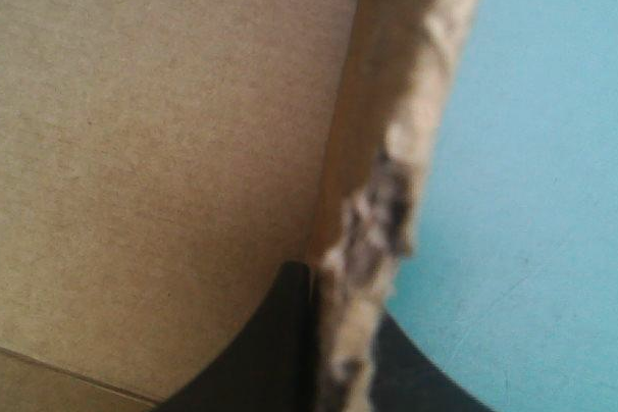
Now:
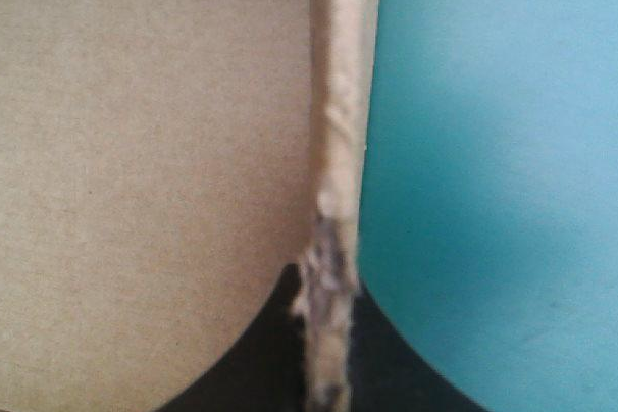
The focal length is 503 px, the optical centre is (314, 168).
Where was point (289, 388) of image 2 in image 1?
on the gripper
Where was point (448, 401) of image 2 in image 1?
on the gripper
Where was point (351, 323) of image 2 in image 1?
on the gripper
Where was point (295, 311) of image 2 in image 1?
on the gripper
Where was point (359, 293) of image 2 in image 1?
on the gripper
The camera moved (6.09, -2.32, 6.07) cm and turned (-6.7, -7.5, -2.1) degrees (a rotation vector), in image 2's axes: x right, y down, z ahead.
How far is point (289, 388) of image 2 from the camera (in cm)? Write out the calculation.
Same point in image 1: it moves with the camera, so can't triangulate
Depth by eye ≈ 7.1 cm
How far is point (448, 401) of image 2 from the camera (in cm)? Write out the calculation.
Same point in image 1: it moves with the camera, so can't triangulate
Depth by eye ≈ 6.8 cm
